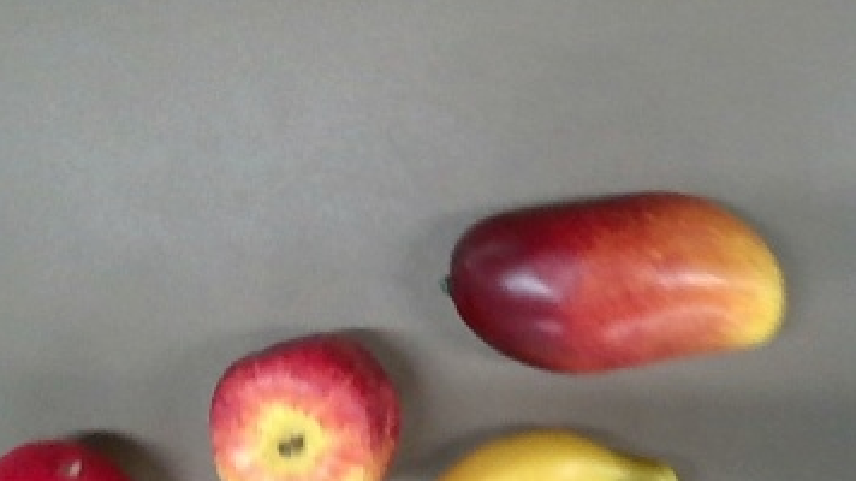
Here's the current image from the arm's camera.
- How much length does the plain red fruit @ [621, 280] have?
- Approximately 11.7 centimetres
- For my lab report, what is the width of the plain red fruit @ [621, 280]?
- Approximately 6.1 centimetres
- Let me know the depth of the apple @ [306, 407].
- Approximately 33.4 centimetres
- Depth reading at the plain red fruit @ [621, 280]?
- Approximately 32.5 centimetres
